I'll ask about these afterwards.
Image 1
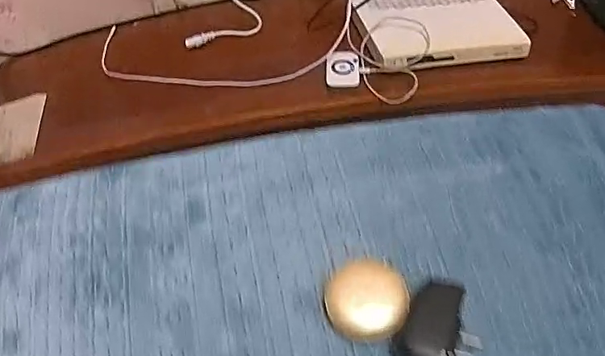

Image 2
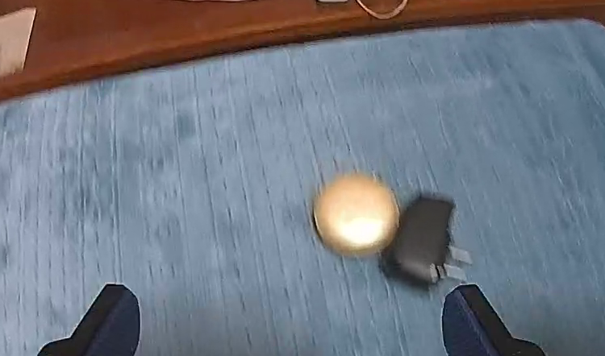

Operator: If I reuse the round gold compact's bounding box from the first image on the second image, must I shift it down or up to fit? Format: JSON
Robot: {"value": "up"}
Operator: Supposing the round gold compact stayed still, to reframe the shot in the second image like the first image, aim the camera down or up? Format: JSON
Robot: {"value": "up"}
